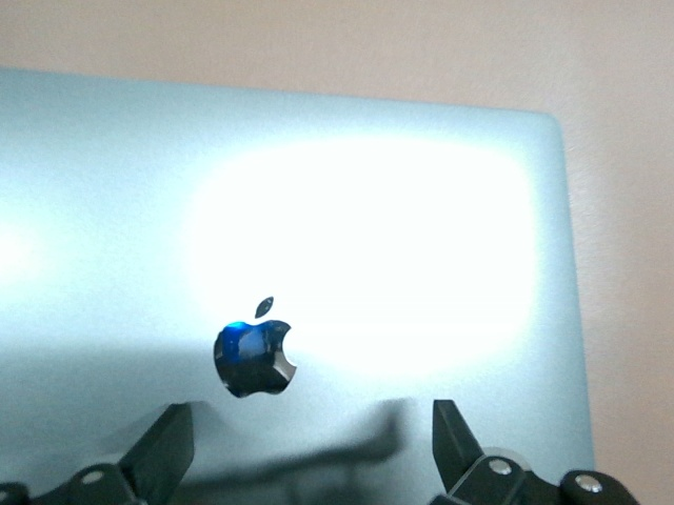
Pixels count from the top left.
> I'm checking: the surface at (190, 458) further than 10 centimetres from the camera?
yes
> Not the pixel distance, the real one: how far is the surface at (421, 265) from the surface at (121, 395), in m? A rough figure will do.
approx 0.12 metres
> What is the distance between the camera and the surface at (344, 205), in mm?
Around 170 millimetres.
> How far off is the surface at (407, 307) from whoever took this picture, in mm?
It's roughly 171 millimetres from the lens.
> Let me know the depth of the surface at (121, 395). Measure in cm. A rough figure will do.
Roughly 14 centimetres from the viewpoint.
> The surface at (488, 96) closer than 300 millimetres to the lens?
yes
